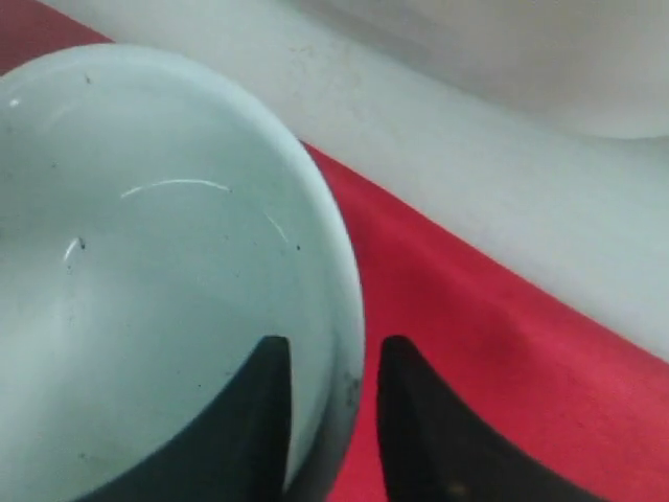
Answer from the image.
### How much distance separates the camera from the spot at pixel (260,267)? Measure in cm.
14.4 cm

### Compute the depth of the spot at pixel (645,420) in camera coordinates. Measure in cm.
12.2 cm

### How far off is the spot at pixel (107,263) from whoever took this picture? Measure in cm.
16.2 cm

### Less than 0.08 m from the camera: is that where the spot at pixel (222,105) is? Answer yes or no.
no

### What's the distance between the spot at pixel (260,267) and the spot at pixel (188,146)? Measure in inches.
1.5 in

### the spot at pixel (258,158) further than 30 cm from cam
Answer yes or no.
no

